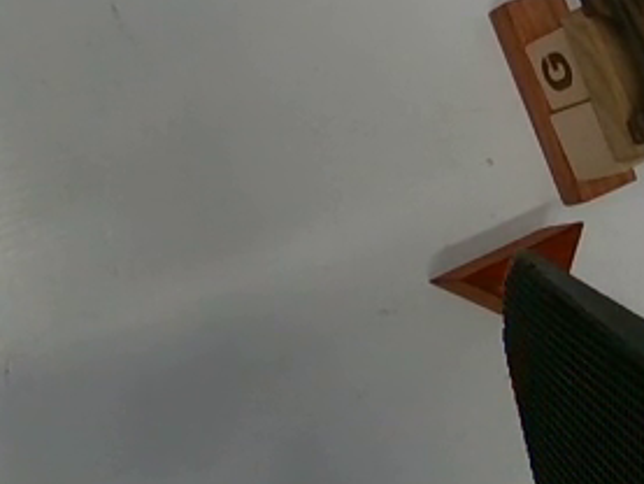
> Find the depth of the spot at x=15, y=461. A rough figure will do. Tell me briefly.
Roughly 314 mm.
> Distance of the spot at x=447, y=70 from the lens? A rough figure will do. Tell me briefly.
Maybe 380 mm.
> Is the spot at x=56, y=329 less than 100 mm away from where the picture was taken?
No
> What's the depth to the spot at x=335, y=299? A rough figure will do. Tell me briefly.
Depth: 356 mm.
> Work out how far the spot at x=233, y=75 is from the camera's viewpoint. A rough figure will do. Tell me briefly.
Roughly 349 mm from the viewpoint.
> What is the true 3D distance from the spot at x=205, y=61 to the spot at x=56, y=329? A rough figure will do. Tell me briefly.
~114 mm
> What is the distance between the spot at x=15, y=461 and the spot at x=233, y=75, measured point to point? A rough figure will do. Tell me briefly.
Looks like 161 mm.
